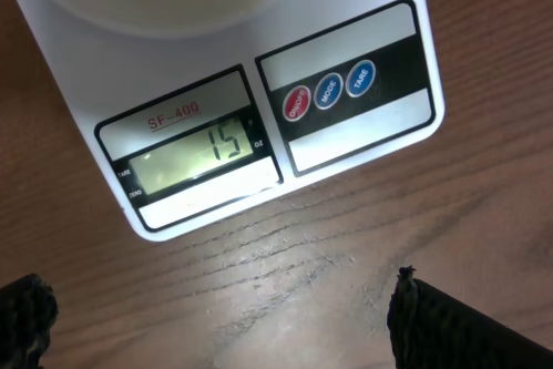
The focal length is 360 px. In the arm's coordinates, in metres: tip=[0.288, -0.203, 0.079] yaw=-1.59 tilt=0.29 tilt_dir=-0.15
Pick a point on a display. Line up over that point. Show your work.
Display: pixel (217, 145)
Spot straight below the gripper: (216, 219)
Offset right in the image ~ 0.000 m
Offset up in the image ~ 0.035 m
Image right, in the arm's axes = (cos(yaw), sin(yaw)) = (cos(-1.59), sin(-1.59)) = (-0.019, -1.000)
Image up, in the arm's axes = (-sin(yaw), cos(yaw)) = (1.000, -0.019)
Move = offset right * image right + offset up * image up = 0.000 * (-0.019, -1.000) + 0.035 * (1.000, -0.019) = (0.035, -0.001) m
Target = tip + move = (0.288, -0.203) + (0.035, -0.001) = (0.323, -0.204) m
Length of the move = sqrt(0.035**2 + (-0.001)**2) = 0.035 m
Lined up already (within 0.02 m)? 0.035 >= 0.02, so no
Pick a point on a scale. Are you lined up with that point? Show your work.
Scale: pixel (227, 113)
Spot straight below the gripper: (216, 219)
Offset right in the image ~ 0.004 m
Offset up in the image ~ 0.048 m
Image right, in the arm's axes = (cos(yaw), sin(yaw)) = (cos(-1.59), sin(-1.59)) = (-0.019, -1.000)
Image up, in the arm's axes = (-sin(yaw), cos(yaw)) = (1.000, -0.019)
Move = offset right * image right + offset up * image up = 0.004 * (-0.019, -1.000) + 0.048 * (1.000, -0.019) = (0.048, -0.005) m
Target = tip + move = (0.288, -0.203) + (0.048, -0.005) = (0.336, -0.208) m
Length of the move = sqrt(0.048**2 + (-0.005)**2) = 0.048 m
Lined up (within 0.02 m)? 0.048 >= 0.02, so no
